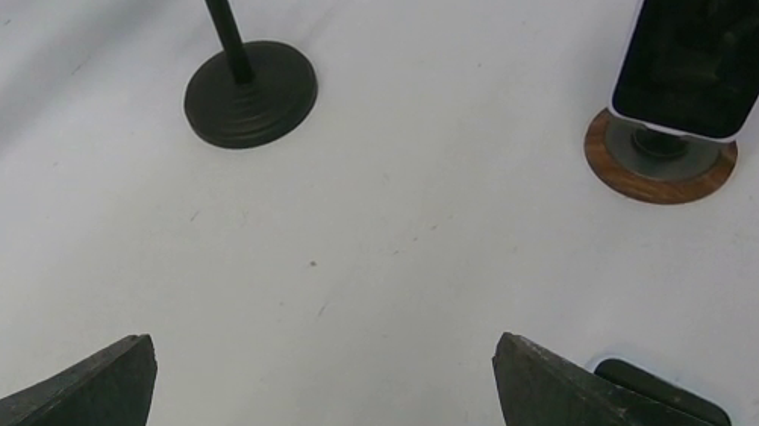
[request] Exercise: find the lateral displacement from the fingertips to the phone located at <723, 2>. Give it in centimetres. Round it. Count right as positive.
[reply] 20
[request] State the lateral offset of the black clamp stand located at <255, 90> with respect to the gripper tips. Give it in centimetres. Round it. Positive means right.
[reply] -6
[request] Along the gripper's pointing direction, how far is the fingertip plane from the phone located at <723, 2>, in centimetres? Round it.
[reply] 21
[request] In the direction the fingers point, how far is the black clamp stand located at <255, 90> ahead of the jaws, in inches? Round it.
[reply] 13
